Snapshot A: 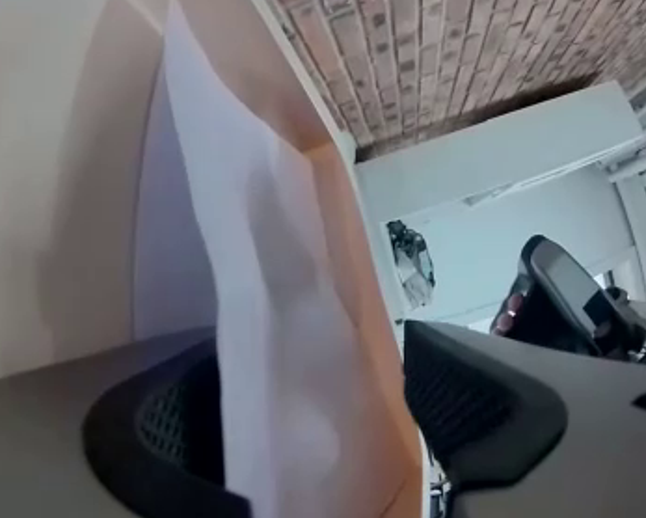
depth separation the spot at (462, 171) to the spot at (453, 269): 1249 mm
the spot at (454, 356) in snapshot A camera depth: 71 mm
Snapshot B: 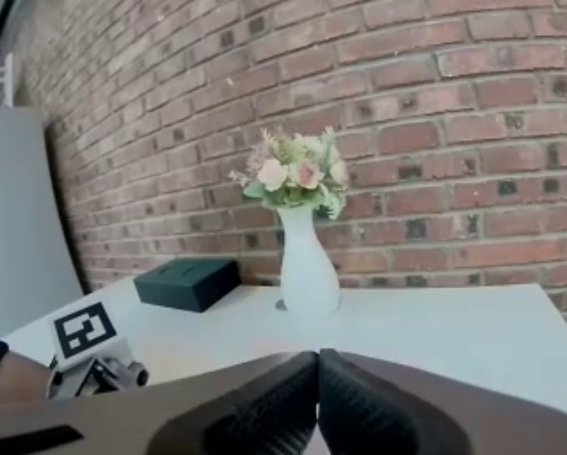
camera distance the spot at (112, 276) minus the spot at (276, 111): 517 mm
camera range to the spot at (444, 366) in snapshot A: 76 mm
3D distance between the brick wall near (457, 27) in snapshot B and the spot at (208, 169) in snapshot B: 628 mm
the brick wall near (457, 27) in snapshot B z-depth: 350 mm
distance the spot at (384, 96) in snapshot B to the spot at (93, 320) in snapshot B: 541 mm
